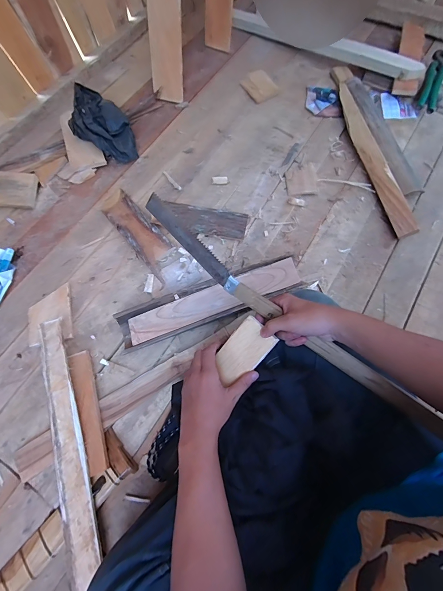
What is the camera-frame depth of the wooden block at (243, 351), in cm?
46.0
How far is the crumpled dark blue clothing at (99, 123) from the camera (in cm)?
83.0
